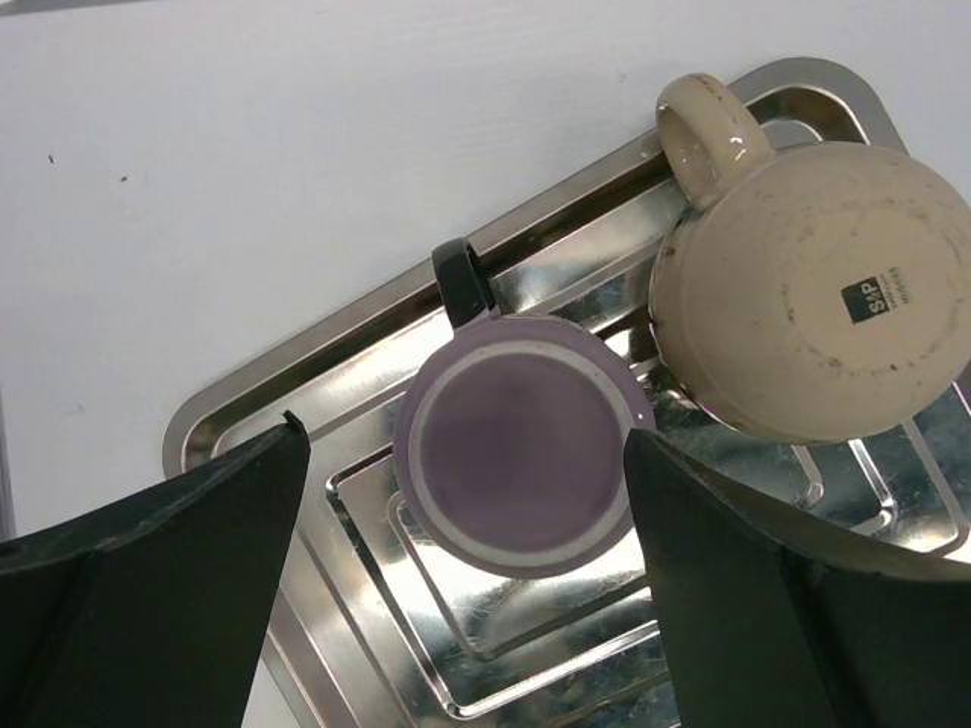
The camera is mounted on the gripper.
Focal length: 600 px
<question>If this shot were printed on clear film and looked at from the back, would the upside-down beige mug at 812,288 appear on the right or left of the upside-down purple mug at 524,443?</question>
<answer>left</answer>
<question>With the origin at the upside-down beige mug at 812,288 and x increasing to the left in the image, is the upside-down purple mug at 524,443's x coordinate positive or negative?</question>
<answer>positive</answer>
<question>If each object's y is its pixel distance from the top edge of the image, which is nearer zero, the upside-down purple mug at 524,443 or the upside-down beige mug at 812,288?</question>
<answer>the upside-down beige mug</answer>
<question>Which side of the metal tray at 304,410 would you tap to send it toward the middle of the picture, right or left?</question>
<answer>left</answer>
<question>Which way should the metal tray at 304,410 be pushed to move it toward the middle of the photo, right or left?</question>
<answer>right</answer>
